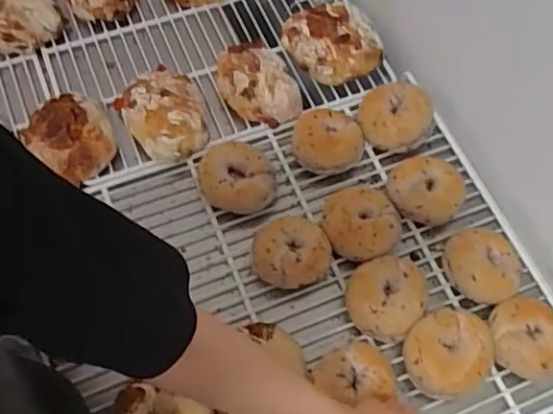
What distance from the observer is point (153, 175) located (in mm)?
773

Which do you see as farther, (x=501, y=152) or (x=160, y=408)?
(x=501, y=152)

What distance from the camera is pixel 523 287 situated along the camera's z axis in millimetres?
734

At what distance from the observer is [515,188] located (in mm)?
761

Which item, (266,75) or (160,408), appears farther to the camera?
(266,75)

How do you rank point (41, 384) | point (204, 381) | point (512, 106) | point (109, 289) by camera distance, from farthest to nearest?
1. point (512, 106)
2. point (41, 384)
3. point (204, 381)
4. point (109, 289)

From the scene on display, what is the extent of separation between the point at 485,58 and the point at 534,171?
15.2 centimetres

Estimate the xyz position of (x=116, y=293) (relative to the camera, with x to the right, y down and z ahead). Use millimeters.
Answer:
(-111, 60, 405)

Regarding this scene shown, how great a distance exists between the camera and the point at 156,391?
61.6 centimetres

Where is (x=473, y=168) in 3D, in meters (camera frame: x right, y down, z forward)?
(0.271, -0.053, 0.805)

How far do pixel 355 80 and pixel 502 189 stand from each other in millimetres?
252

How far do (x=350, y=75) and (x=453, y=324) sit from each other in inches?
14.77

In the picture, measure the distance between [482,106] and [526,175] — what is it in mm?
106

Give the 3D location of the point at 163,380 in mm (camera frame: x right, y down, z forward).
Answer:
(-84, 130, 438)

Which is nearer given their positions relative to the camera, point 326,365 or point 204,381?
point 204,381

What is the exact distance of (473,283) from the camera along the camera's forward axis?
698mm

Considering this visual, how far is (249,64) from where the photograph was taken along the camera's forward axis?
807 mm

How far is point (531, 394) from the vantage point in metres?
0.678

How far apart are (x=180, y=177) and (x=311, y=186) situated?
0.581 ft

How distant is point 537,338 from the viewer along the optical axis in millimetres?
668

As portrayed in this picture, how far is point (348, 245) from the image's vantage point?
718 millimetres

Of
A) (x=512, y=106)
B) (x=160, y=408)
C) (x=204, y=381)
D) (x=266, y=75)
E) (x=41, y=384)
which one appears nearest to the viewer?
(x=204, y=381)

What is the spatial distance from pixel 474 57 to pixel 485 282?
0.282 m
